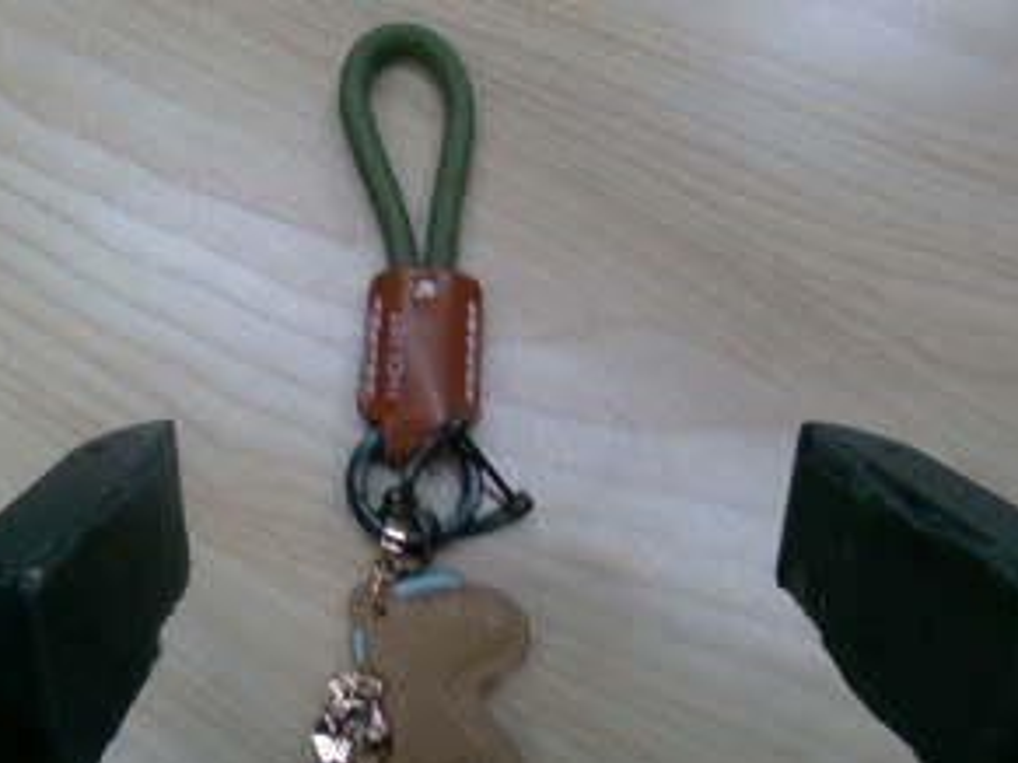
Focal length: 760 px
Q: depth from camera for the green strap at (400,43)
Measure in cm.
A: 18 cm.
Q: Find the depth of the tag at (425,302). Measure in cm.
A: 16 cm.
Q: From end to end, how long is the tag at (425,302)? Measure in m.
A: 0.04 m.
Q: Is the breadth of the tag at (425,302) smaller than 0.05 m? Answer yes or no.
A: Yes.
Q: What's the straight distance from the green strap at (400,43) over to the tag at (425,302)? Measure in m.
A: 0.07 m.
